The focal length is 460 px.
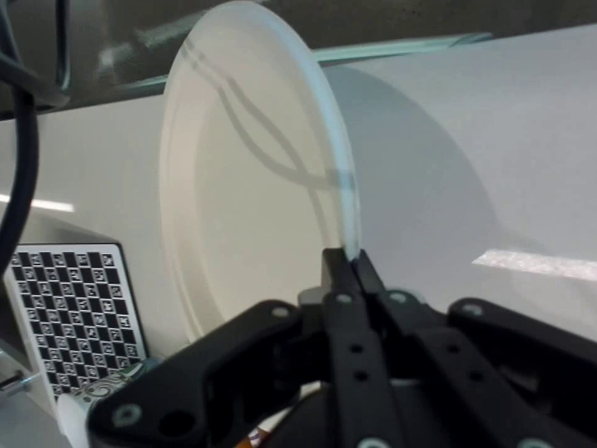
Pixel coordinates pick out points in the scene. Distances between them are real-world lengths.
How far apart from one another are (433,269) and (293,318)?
7.20 inches

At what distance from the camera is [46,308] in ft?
1.916

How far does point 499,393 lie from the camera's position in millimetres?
86

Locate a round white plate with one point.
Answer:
(255, 205)

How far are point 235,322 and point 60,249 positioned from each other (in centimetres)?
50.7

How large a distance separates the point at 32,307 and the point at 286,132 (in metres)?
0.543

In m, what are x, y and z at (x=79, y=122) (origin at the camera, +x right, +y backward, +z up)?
(-0.241, -0.486, 0.112)

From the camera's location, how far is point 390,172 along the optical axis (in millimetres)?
280

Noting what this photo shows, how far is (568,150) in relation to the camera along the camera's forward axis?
22.3cm

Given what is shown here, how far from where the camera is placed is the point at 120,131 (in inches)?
17.46

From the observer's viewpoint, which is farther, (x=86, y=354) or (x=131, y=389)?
(x=86, y=354)

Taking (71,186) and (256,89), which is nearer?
(256,89)

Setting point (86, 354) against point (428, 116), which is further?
point (86, 354)

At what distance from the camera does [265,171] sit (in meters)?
0.233

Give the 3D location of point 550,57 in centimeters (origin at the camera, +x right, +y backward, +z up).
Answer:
(11.4, -21.7, 7.6)

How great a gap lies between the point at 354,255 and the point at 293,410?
0.079 m

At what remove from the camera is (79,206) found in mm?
546

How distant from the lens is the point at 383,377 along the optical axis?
0.296 feet
